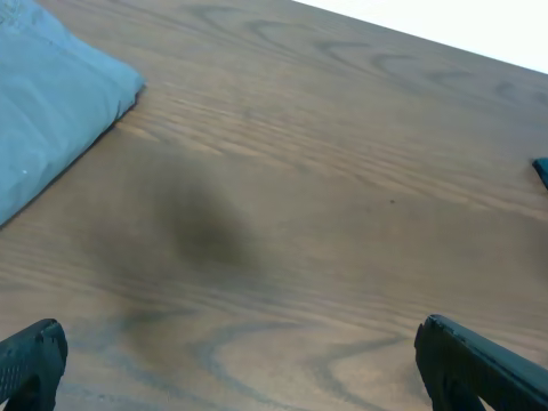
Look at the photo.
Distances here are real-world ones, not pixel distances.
Input: How much distance lies between the spot at pixel (x=82, y=85) and the spot at pixel (x=81, y=185), point to point?
Output: ~10.6 cm
Input: Between the spot at pixel (x=154, y=290) and the spot at pixel (x=41, y=356), what's closest to the camera?
Output: Pretty sure it's the spot at pixel (x=41, y=356).
Input: depth from camera for the spot at pixel (x=277, y=66)
Output: I'd estimate 52.4 cm.
Input: Please give distance of the spot at pixel (x=154, y=290) from the spot at pixel (x=376, y=291).
Output: I'd say 22.9 cm.
